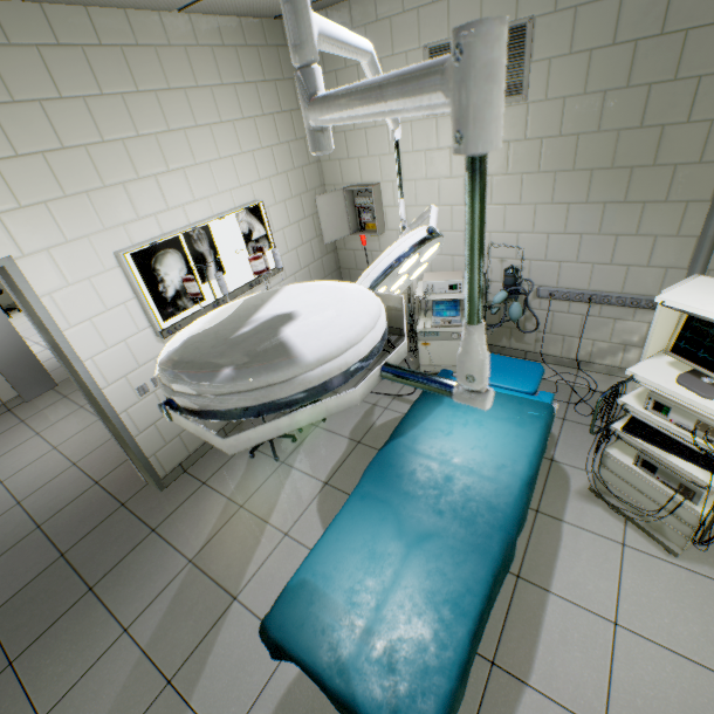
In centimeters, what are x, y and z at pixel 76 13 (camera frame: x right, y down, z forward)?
(-167, -205, 220)

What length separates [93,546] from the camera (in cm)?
295

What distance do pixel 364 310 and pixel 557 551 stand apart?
237 cm

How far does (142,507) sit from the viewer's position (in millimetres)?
3192

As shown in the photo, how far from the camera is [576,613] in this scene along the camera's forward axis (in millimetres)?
2113

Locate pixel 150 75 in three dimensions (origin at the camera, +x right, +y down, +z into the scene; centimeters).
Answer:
(-144, -197, 259)

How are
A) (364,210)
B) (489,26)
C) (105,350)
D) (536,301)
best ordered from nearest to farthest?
(489,26), (105,350), (536,301), (364,210)

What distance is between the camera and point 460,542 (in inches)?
64.7

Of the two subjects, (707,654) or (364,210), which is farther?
(364,210)

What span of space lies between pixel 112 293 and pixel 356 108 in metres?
2.67

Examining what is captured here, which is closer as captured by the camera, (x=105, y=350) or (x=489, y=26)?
(x=489, y=26)

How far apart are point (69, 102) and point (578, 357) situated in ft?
14.8

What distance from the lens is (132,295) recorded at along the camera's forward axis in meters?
2.79

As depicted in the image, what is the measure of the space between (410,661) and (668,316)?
2103 millimetres

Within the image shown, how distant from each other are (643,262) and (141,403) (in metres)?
4.20

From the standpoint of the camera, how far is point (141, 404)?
3.01 meters

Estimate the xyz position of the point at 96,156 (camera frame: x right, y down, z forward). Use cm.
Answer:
(-170, -131, 243)

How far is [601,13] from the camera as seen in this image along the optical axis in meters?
2.43

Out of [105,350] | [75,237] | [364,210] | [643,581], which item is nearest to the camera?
[643,581]

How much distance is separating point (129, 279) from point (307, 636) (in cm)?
253

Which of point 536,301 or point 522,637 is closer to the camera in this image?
point 522,637

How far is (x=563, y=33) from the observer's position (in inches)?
101

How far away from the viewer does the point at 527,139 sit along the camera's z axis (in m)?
3.01
